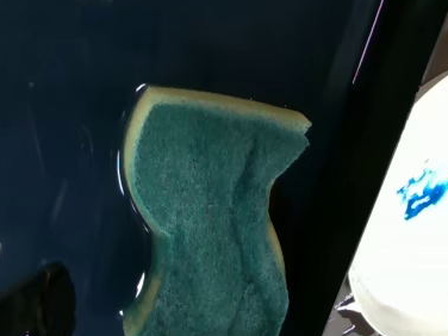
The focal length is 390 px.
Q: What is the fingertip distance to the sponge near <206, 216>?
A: 61 millimeters
